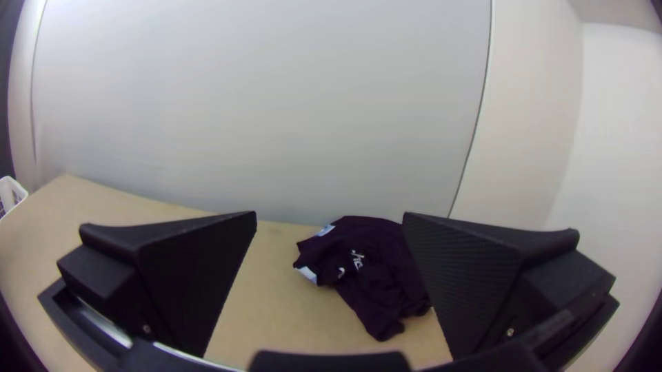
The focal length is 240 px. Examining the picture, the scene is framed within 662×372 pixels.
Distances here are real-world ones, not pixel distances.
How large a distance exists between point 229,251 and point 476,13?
0.857 metres

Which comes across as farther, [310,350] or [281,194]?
[281,194]

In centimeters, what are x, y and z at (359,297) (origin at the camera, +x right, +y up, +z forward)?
(4.8, -23.8, 35.2)

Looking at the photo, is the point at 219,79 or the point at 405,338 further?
the point at 219,79

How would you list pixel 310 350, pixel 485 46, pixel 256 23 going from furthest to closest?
pixel 485 46 → pixel 256 23 → pixel 310 350

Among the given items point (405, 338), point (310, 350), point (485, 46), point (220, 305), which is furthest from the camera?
point (485, 46)

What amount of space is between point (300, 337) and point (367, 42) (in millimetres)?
646

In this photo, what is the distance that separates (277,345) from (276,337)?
0.015m

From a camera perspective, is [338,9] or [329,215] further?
[329,215]

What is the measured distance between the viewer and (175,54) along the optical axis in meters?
0.476

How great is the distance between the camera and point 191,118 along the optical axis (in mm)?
535

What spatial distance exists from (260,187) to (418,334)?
519 mm

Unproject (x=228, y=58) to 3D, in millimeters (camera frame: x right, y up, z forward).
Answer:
(-254, 246, 508)

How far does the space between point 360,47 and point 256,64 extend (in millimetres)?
264

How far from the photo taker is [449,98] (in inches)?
24.90

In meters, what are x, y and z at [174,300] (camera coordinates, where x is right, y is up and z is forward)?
(-0.044, -0.040, 0.046)

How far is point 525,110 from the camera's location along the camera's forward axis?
25.66 inches

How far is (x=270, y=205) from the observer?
0.640m

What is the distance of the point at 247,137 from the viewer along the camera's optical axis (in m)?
0.576

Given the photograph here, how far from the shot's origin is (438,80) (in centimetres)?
61.0

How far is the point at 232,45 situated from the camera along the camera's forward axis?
0.500 metres

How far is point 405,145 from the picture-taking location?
2.150 feet

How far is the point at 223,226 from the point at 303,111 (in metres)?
0.526
